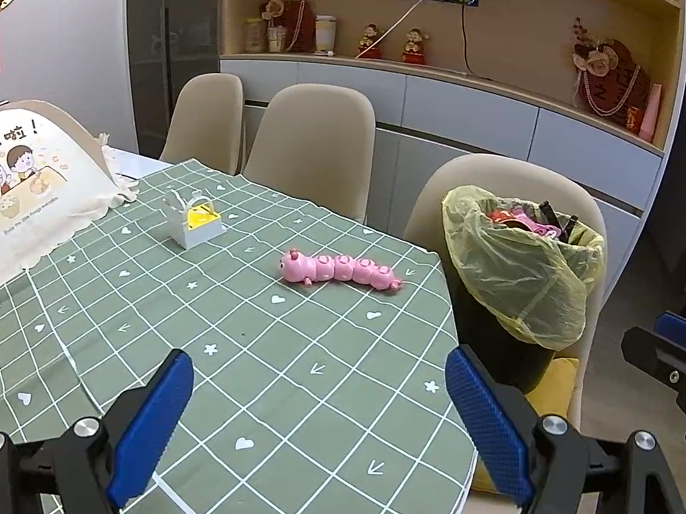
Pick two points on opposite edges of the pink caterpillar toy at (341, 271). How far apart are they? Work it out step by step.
Actual size ≈ 14.0 cm
Edge pixels: (280, 264), (397, 279)
Size in pixels = √((397 − 280)² + (279 − 264)²) = 118 px
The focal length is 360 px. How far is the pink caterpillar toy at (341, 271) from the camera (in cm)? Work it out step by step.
Distance = focal length × actual size ÷ size in pixels = 360 × 14.0 ÷ 118 = 42.7 cm
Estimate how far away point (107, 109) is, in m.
1.749
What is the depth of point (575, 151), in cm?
80.6
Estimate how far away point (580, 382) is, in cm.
53.6
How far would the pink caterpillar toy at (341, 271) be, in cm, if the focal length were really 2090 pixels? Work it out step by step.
Distance = focal length × actual size ÷ size in pixels = 2090 × 14.0 ÷ 118 = 248.0 cm
